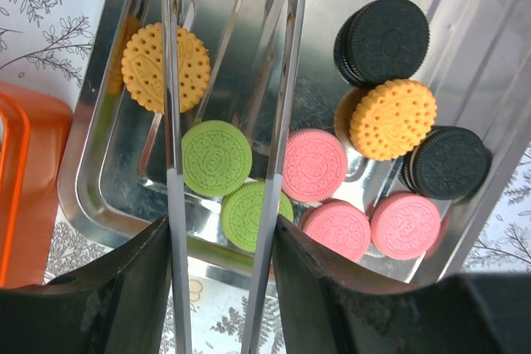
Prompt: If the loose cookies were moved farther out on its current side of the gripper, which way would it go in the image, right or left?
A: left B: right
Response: B

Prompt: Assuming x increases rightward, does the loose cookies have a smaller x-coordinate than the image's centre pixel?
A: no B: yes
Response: A

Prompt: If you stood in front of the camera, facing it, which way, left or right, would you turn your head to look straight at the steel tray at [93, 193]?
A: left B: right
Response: B

